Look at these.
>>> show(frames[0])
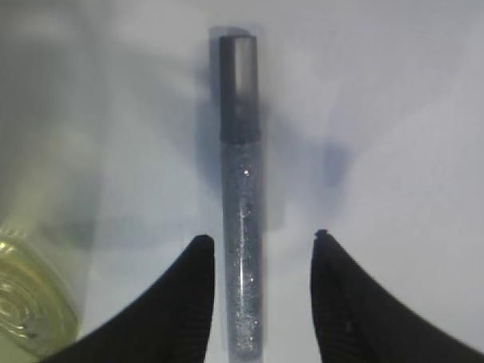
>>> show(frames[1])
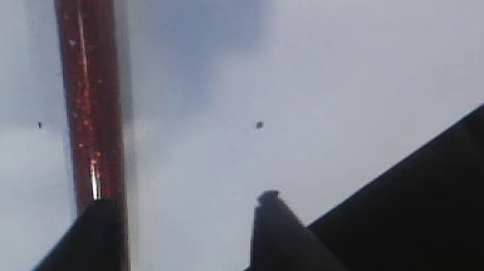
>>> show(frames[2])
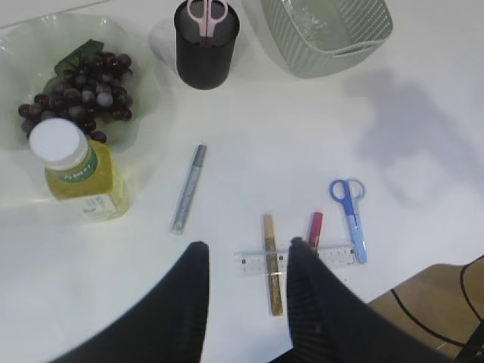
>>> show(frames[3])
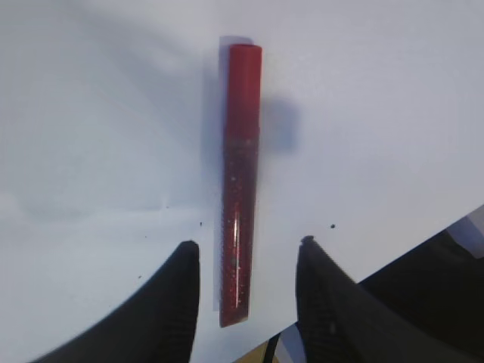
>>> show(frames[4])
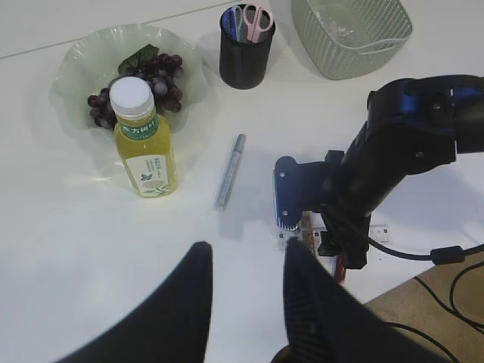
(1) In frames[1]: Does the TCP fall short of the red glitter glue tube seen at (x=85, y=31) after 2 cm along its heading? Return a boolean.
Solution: True
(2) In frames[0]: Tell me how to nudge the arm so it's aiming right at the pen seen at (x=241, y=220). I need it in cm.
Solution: left by 0.7, up by 0.4
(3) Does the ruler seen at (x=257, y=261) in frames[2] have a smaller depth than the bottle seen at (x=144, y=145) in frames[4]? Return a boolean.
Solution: False
